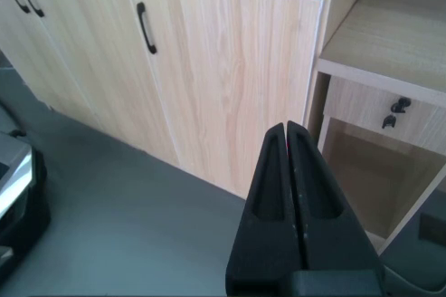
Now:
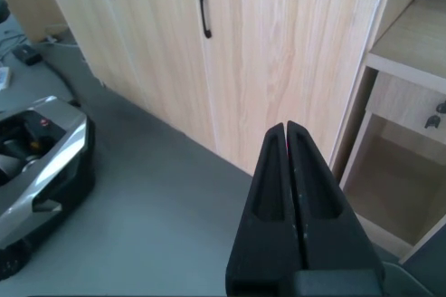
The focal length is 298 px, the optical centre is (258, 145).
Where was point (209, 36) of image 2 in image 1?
[154, 51]
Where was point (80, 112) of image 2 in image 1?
[23, 144]
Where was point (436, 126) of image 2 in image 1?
[393, 125]
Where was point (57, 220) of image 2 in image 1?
[8, 267]
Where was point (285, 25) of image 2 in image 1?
[231, 36]
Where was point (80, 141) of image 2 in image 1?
[26, 175]
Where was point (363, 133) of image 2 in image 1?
[324, 137]
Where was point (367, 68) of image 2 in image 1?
[319, 73]
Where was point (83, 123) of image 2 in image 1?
[28, 155]
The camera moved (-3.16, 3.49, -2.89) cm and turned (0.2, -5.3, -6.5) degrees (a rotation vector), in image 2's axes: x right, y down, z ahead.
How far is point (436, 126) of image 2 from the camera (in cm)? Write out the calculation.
In image 1: (393, 125)
Lens distortion: small
Without the rotation = (393, 125) rotated by (-0.2, 5.3, 6.5) degrees = (429, 143)
Parallax in y = 143 - 126 = 17 px
Pixels from centre = 143 - 145 = -2 px
Depth = (focal length * move down - pixels from centre * move ahead) / parallax = (298 * 3.49 - (-2) * (-2.89)) / 17 = (1040.02 - 5.78) / 17 = 1034.24 / 17 = 60.8 cm
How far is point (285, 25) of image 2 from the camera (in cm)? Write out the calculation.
In image 1: (231, 36)
Lens distortion: small
Without the rotation = (231, 36) rotated by (-0.2, 5.3, 6.5) degrees = (271, 37)
Parallax in x = 271 - 285 = -14 px
Pixels from centre = 271 - 258 = 13 px
Depth = (focal length * move right - pixels from centre * move ahead) / parallax = (298 * (-3.16) - 13 * (-2.89)) / (-14) = (-941.68 - (-37.57)) / (-14) = -904.11 / (-14) = 64.6 cm
